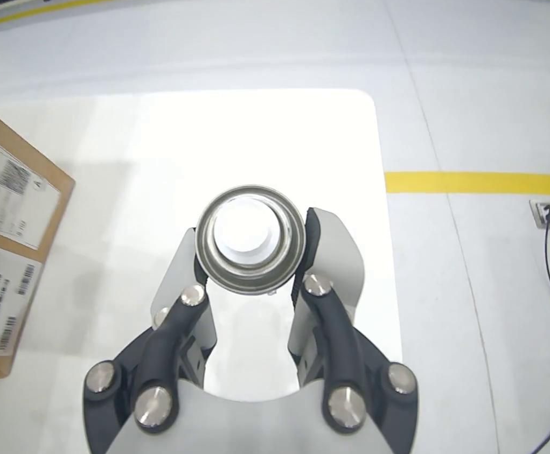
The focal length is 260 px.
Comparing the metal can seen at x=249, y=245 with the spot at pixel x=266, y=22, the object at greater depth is the spot at pixel x=266, y=22.
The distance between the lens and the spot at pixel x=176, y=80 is 1.250 m.
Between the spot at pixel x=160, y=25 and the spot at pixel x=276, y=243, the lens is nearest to the spot at pixel x=276, y=243.
